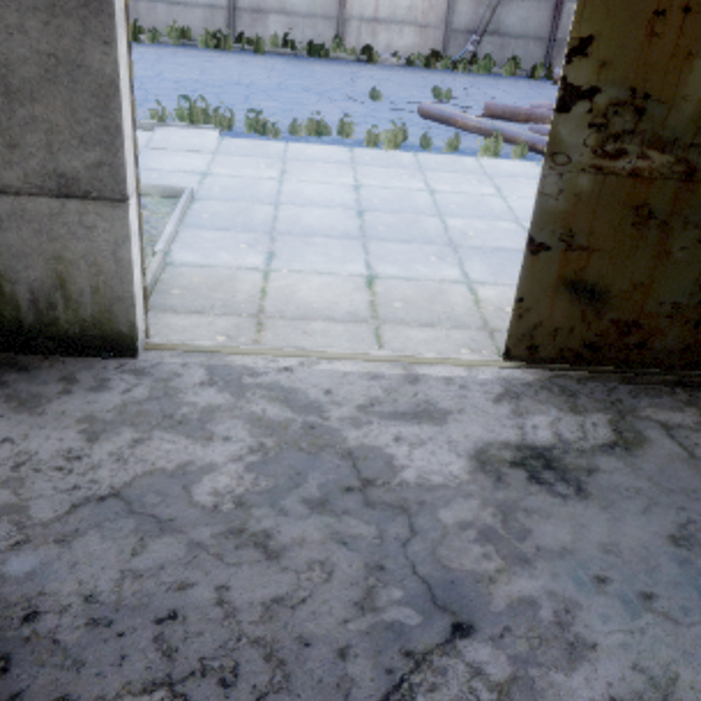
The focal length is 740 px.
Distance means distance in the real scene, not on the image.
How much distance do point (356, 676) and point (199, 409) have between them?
7.31 feet

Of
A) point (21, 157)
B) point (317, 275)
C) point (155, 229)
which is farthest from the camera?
point (155, 229)

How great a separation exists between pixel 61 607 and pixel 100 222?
8.19ft

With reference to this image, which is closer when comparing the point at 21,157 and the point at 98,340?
the point at 21,157

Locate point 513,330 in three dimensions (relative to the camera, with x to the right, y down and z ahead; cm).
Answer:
(125, -15, 563)

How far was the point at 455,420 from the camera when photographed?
5031 millimetres

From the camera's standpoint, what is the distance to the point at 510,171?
11.2 metres

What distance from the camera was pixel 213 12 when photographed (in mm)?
19608

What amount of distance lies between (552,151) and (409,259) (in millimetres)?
2940

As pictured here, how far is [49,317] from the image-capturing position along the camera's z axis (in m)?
5.20

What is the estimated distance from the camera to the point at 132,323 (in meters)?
5.25

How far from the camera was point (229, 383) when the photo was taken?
521cm

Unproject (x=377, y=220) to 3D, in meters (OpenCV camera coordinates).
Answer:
(0.32, -1.55, 8.76)

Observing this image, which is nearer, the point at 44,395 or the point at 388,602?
the point at 388,602

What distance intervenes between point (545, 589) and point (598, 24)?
11.2 feet

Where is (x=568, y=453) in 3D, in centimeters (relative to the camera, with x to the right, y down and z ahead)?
(143, 67, 481)

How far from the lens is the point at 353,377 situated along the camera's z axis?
5427mm

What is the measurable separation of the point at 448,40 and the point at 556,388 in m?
17.0

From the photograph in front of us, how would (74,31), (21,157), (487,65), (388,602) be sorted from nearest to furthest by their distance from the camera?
1. (388,602)
2. (74,31)
3. (21,157)
4. (487,65)

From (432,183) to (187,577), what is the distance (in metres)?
7.73

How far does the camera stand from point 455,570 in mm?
3826

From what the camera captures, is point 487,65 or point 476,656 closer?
point 476,656

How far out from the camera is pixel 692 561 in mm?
4014
